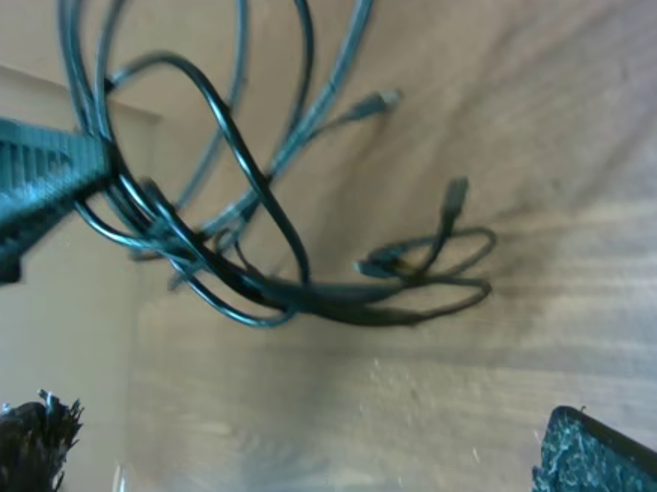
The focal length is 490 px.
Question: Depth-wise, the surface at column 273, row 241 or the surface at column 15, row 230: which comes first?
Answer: The surface at column 15, row 230.

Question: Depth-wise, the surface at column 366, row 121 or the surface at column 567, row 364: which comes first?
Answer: The surface at column 567, row 364.

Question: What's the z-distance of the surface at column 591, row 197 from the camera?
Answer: Roughly 0.251 meters.

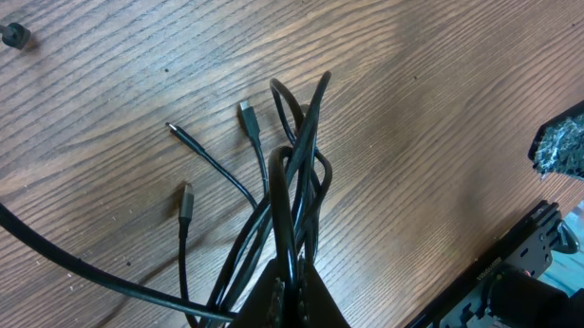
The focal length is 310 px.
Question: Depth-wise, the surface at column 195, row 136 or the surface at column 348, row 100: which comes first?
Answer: The surface at column 195, row 136.

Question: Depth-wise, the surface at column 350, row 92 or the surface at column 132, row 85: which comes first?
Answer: The surface at column 132, row 85.

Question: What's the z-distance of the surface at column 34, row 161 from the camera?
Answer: Roughly 0.221 meters.

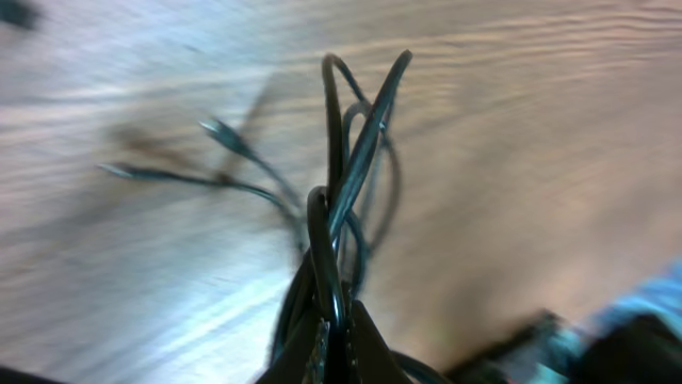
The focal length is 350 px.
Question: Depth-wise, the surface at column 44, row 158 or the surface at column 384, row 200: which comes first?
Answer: The surface at column 44, row 158.

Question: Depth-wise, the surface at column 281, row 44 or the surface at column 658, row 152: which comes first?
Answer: The surface at column 281, row 44.

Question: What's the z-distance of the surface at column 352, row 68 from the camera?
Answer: Roughly 0.274 meters.

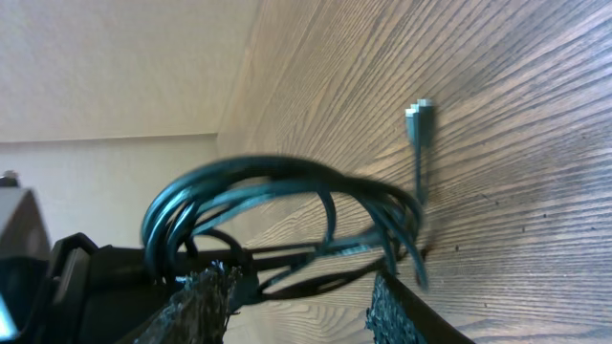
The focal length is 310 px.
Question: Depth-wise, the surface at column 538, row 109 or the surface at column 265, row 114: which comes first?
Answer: The surface at column 538, row 109.

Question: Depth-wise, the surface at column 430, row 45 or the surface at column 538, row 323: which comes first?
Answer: The surface at column 538, row 323.

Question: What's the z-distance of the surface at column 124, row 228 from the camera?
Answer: Roughly 0.898 meters.

